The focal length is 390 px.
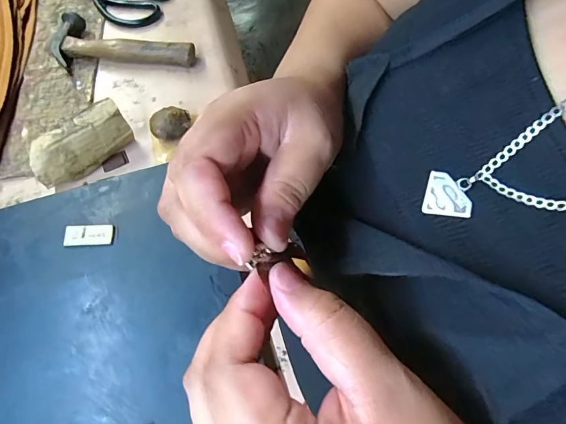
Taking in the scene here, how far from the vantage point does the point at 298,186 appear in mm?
175

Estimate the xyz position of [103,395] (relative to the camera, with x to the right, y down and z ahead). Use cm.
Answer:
(-15.3, 15.4, 33.1)

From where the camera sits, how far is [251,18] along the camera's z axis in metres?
1.624

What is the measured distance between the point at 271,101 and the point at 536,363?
144mm

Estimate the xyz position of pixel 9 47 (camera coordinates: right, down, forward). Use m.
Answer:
(-0.381, -0.230, 0.496)

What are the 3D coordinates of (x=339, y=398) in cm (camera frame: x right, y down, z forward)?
(2.0, 6.6, 14.9)

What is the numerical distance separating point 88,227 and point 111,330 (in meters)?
0.108

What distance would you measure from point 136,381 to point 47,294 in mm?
123

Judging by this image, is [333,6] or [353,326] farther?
[333,6]

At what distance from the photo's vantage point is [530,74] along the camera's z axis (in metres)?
0.168

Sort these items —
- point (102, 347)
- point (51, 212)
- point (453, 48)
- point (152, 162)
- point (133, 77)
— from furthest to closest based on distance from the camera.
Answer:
point (133, 77) → point (152, 162) → point (51, 212) → point (102, 347) → point (453, 48)

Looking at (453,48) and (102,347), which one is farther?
(102,347)

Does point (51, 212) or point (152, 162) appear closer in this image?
point (51, 212)

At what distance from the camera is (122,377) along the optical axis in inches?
13.21

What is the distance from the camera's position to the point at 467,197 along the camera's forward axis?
0.180 m

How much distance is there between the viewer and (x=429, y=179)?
7.36 inches

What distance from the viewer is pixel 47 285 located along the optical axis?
364 millimetres

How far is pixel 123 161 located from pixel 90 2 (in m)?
0.300

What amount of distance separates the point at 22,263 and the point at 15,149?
160mm

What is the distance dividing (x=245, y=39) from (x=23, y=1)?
1150mm

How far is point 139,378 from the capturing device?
0.335m

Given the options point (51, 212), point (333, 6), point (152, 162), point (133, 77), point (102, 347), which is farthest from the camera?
point (133, 77)

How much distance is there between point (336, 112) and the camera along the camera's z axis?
0.212 meters
